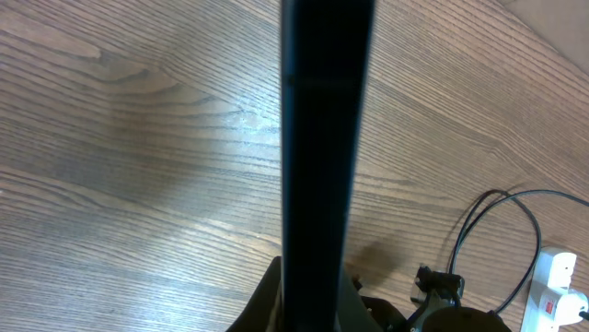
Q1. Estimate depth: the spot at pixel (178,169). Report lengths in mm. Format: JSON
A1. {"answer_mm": 298}

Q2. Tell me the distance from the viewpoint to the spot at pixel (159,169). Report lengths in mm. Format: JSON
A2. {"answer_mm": 293}

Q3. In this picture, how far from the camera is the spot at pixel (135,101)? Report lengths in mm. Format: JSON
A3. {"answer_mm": 276}

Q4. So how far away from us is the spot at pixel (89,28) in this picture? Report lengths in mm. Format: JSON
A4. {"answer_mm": 255}

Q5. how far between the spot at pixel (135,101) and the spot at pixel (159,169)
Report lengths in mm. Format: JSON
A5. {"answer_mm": 66}

